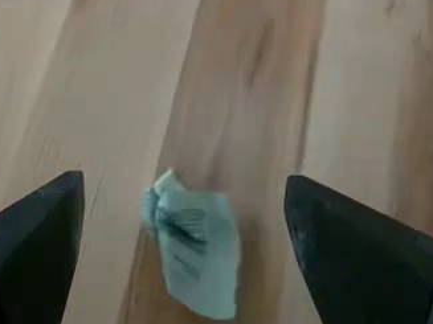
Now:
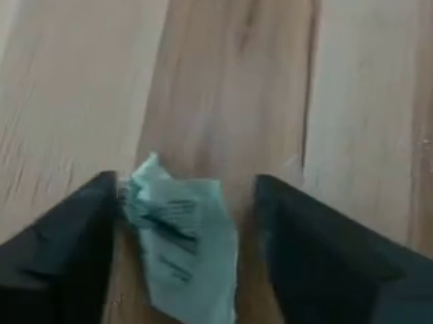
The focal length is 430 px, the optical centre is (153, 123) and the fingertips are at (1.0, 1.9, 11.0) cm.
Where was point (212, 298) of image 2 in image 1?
[217, 292]
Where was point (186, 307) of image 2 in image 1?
[195, 298]
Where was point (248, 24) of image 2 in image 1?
[256, 63]
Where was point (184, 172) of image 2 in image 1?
[196, 186]
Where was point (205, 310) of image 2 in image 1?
[211, 301]
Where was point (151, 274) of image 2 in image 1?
[167, 270]
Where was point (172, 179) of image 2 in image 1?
[186, 191]
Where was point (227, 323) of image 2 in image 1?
[228, 313]
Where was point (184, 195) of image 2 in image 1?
[196, 204]
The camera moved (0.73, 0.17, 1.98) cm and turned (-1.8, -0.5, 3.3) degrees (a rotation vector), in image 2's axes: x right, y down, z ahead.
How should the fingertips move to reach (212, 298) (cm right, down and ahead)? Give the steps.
In image 1: (217, 292)
Lens distortion: small
With the camera's turn undone = (217, 292) rotated by (1.8, 0.5, -3.3) degrees = (229, 273)
Shift in y = 273 - 298 = -25 px
Pixels from centre = 273 - 123 = 150 px
Depth = (focal length * move down - pixels from centre * move ahead) / shift = (430 * 0.17 - 150 * 1.98) / (-25) = (73.1 - 297) / (-25) = -223.9 / (-25) = 9.0 cm
Right of the camera = (x - centre x) * depth / focal length = (212 - 153) * 9.0 / 430 = 1.2 cm
Down from the camera = (y - centre y) * depth / focal length = (298 - 123) * 9.0 / 430 = 3.7 cm
Offset = (right, down, depth) - fingertips = (1.2, 3.7, 9.0) - (1.0, 1.9, 11.0) = (0.2, 1.8, -2.0) cm
Between the fingers? yes
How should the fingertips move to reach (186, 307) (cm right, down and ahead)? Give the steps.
In image 1: (195, 298)
Lens distortion: small
With the camera's turn undone = (195, 298) rotated by (1.8, 0.5, -3.3) degrees = (208, 280)
Shift in y = 280 - 307 = -27 px
Pixels from centre = 280 - 123 = 157 px
Depth = (focal length * move down - pixels from centre * move ahead) / shift = (430 * 0.17 - 157 * 1.98) / (-27) = (73.1 - 310.86) / (-27) = -237.76 / (-27) = 8.8 cm
Right of the camera = (x - centre x) * depth / focal length = (186 - 153) * 8.8 / 430 = 0.7 cm
Down from the camera = (y - centre y) * depth / focal length = (307 - 123) * 8.8 / 430 = 3.8 cm
Offset = (right, down, depth) - fingertips = (0.7, 3.8, 8.8) - (1.0, 1.9, 11.0) = (-0.3, 1.9, -2.2) cm
Between the fingers? maybe
